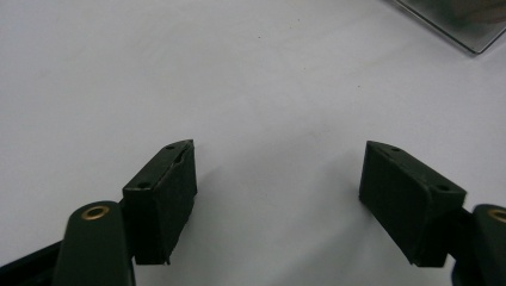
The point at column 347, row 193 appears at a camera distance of 13.7cm.
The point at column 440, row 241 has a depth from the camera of 7.1cm.
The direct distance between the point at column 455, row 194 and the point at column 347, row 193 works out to 7.1cm.
